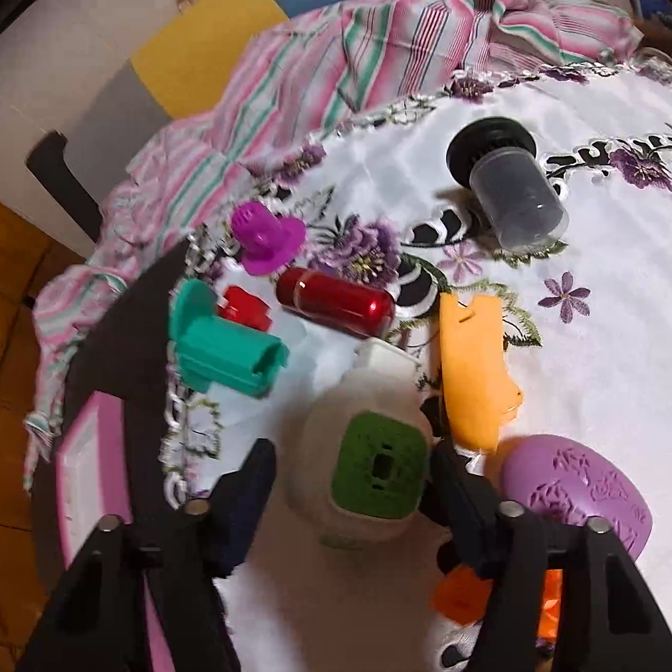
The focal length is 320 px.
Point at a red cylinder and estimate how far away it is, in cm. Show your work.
Pixel: (334, 302)
Opposite edges: (328, 325), (341, 279)
Size in the image = √((341 - 328)² + (325 - 279)²) = 48 px
Actual size ≈ 2.5 cm
Distance from the camera = focal length · actual size / size in the image = 320 · 2.5 / 48 = 16.7 cm
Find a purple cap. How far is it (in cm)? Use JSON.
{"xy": [269, 239], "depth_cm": 20.2}
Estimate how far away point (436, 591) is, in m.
0.091
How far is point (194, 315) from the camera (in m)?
0.159
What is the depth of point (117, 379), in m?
0.285
